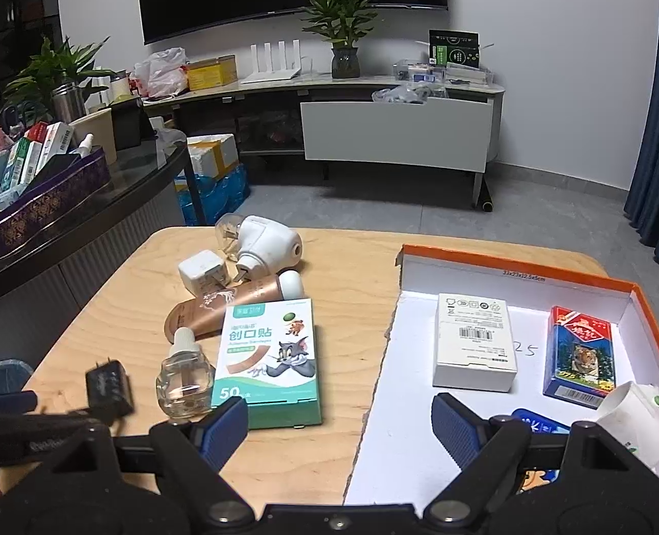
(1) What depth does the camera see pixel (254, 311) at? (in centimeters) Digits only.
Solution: 29.0
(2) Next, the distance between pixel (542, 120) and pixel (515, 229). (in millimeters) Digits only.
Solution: 590
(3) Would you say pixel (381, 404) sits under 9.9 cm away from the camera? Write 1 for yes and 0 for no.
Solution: 0
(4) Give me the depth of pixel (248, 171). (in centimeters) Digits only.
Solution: 168.8
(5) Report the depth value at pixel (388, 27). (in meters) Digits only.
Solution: 1.313
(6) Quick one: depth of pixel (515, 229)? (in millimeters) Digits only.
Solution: 1193
